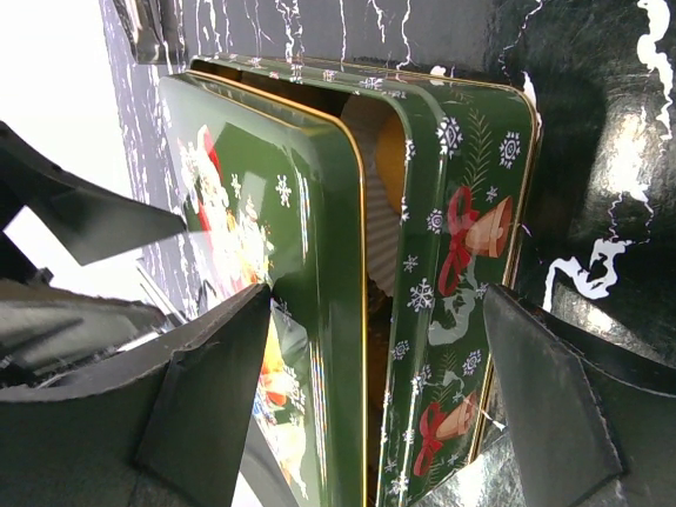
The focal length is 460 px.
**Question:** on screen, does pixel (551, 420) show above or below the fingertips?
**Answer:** below

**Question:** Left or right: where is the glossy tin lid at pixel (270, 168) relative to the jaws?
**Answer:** left

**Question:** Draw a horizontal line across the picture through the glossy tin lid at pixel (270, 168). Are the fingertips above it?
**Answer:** no

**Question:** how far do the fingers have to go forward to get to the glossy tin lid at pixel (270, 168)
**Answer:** 0.02 m

